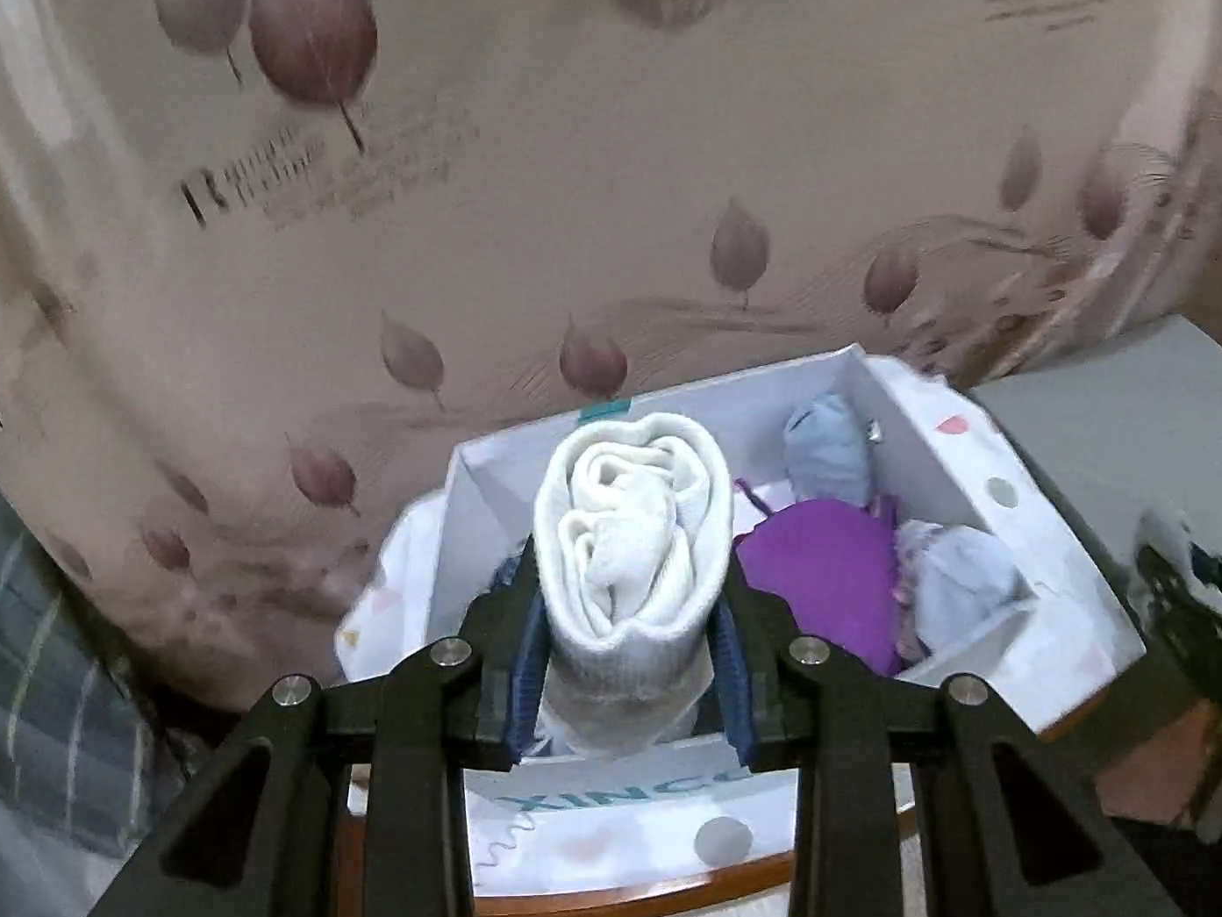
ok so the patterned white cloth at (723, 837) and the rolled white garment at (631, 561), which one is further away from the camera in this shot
The patterned white cloth
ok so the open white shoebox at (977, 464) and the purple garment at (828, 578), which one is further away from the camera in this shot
The open white shoebox
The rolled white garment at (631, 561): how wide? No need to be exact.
3 cm
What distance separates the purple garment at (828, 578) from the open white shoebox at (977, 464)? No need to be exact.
25 cm
